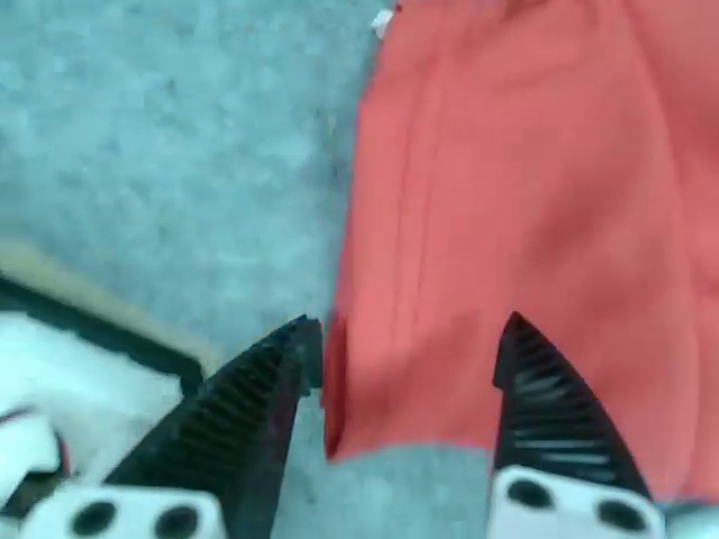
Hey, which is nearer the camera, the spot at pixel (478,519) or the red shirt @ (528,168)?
The red shirt @ (528,168) is the nearer one.

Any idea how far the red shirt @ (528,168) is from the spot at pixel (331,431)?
It comes to 9.3 centimetres.

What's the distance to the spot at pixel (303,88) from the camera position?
About 11.3 centimetres.

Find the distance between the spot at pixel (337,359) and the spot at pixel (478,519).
About 8.5 centimetres, straight-line.

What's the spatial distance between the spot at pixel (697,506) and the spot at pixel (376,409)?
Approximately 11.6 centimetres.

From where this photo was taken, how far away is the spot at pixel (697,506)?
16.7 centimetres or so.

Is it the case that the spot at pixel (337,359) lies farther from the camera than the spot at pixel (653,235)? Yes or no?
Yes.

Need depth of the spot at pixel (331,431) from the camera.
Around 15.4 centimetres.

